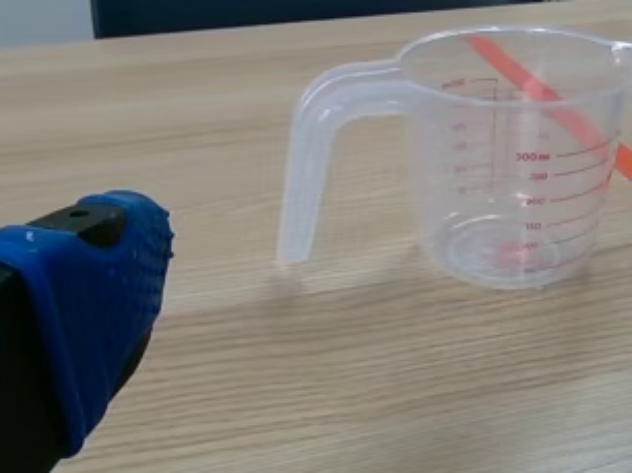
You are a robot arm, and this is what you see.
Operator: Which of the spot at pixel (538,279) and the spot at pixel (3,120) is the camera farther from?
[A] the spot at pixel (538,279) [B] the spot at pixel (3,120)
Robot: [B] the spot at pixel (3,120)
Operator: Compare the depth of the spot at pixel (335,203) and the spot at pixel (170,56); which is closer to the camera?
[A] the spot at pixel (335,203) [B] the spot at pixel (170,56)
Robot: [A] the spot at pixel (335,203)
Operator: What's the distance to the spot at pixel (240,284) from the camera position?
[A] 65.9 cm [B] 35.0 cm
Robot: [B] 35.0 cm
